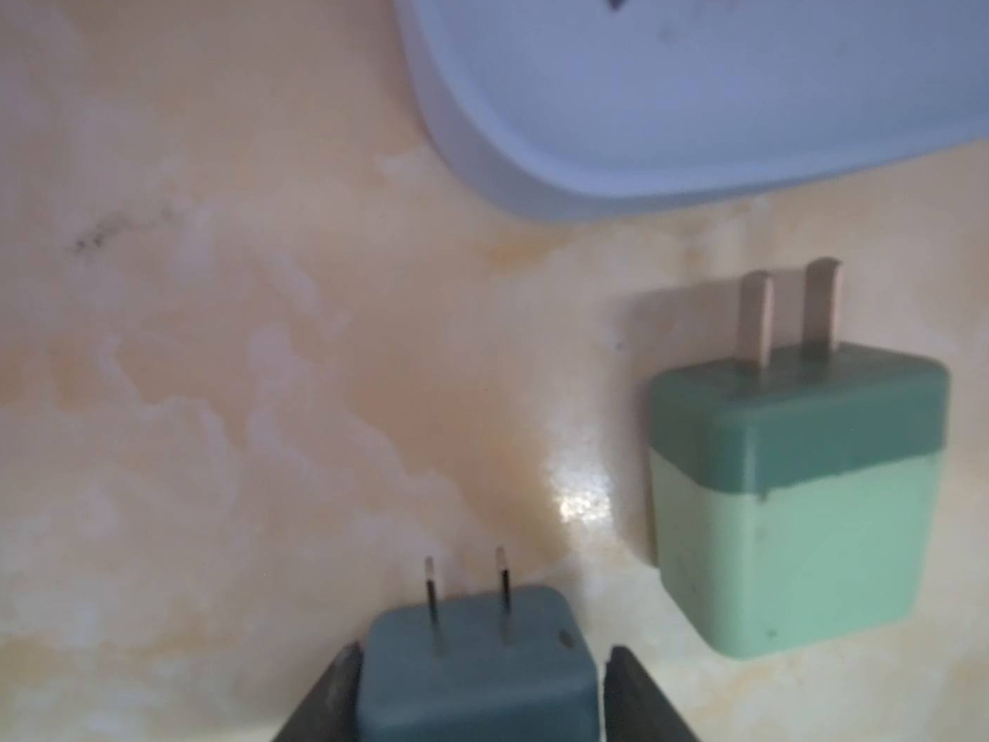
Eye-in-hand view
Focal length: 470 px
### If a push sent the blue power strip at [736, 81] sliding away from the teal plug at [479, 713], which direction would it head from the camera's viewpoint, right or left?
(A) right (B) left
A

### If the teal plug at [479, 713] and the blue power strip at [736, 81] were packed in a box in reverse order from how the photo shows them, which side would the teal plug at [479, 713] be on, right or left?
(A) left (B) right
B

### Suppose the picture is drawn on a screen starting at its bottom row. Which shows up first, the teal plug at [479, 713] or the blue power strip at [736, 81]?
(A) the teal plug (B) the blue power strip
A

